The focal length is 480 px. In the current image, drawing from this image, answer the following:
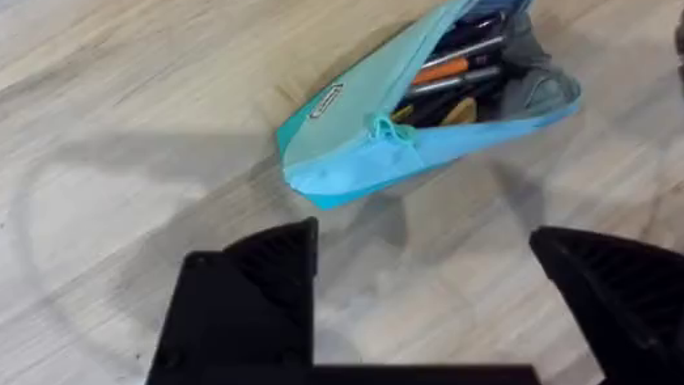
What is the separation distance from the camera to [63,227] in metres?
0.337

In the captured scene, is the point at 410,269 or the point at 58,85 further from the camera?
the point at 410,269

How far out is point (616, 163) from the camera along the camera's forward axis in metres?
0.485

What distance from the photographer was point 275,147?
1.256 feet

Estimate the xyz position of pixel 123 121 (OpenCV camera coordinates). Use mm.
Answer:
(-163, -53, 348)

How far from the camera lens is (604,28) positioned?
47.8 cm

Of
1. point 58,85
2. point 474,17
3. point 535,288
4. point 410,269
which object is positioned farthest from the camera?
point 535,288

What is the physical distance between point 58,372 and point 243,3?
0.311 m

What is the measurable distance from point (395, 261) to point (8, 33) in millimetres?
341

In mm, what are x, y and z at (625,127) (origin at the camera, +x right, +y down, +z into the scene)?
(280, -64, 488)

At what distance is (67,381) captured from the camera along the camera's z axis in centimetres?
33.8

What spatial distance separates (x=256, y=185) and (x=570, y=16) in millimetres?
338

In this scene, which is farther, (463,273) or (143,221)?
(463,273)

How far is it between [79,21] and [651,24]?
0.525 metres

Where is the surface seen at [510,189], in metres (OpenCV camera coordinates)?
(0.155, -0.003, 0.449)

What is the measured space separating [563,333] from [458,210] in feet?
0.541

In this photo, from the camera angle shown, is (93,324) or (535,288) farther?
(535,288)

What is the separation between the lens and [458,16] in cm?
32.7

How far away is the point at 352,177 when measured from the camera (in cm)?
34.7

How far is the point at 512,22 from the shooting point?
1.283 feet

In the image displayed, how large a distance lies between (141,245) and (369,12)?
10.40 inches

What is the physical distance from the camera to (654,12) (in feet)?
1.625

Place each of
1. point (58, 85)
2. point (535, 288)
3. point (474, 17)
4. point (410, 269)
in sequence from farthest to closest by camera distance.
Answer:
point (535, 288)
point (410, 269)
point (474, 17)
point (58, 85)
